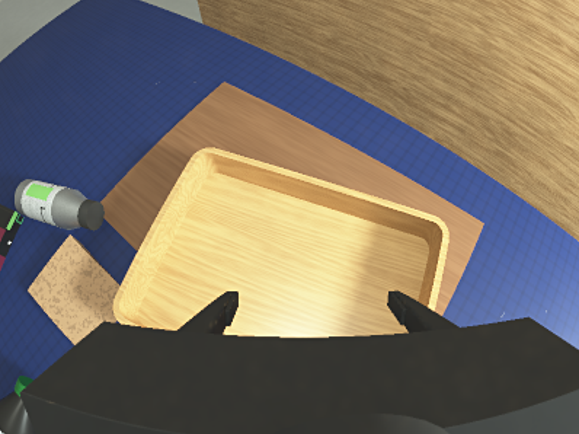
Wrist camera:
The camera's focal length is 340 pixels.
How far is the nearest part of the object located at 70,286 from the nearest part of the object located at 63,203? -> approximately 0.5 centimeters
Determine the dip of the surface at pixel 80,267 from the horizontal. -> approximately 11°
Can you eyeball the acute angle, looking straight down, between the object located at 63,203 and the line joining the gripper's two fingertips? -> approximately 11°
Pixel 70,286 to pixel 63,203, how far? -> approximately 8.4 centimeters
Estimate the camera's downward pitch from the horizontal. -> approximately 65°
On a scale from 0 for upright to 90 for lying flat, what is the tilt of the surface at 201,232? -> approximately 90°
